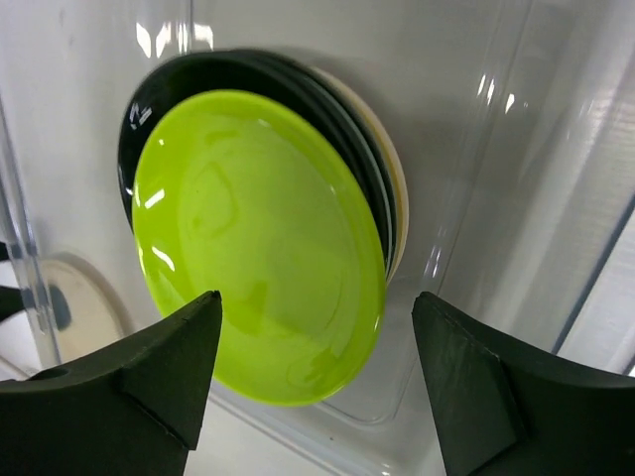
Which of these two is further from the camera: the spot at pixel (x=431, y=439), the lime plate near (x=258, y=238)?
the spot at pixel (x=431, y=439)
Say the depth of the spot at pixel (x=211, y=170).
about 18.2 centimetres
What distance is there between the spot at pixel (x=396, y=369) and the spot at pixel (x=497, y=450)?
about 17.2 centimetres
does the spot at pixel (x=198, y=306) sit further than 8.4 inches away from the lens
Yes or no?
no
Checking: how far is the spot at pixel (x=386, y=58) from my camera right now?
about 18.8 centimetres
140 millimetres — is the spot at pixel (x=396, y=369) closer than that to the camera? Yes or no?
no
